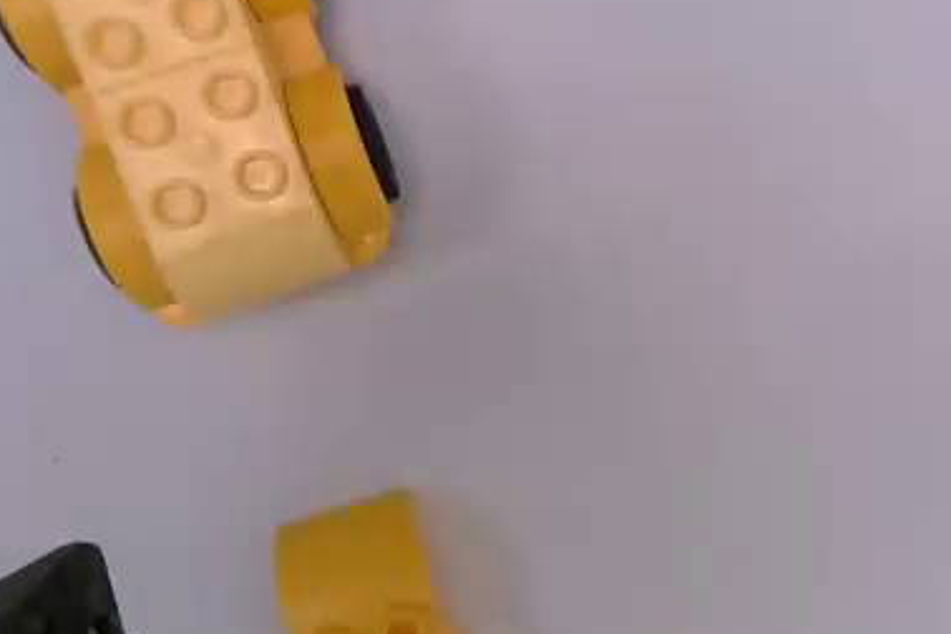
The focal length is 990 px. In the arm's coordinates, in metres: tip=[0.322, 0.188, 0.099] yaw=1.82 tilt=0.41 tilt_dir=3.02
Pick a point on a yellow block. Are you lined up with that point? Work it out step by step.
Yellow block: pixel (371, 627)
Spot straight below the gripper: (509, 348)
Gap right in the picture ≈ -0.032 m
Gap up in the picture ≈ -0.055 m
Picture right, in the arm's axes = (cos(yaw), sin(yaw)) = (cos(1.82), sin(1.82)) = (-0.247, 0.969)
Picture up, in the arm's axes = (-sin(yaw), cos(yaw)) = (-0.969, -0.247)
Move = gap right × picture right + gap up × picture up = -0.032 × (-0.247, 0.969) + (-0.055) × (-0.969, -0.247) = (0.061, -0.017) m
Goal = tip + move = (0.322, 0.188) + (0.061, -0.017) = (0.383, 0.171) m
Length of the move = √(0.061² + (-0.017)²) = 0.063 m
Lined up (within 0.02 m)? 0.063 ≥ 0.02, so no
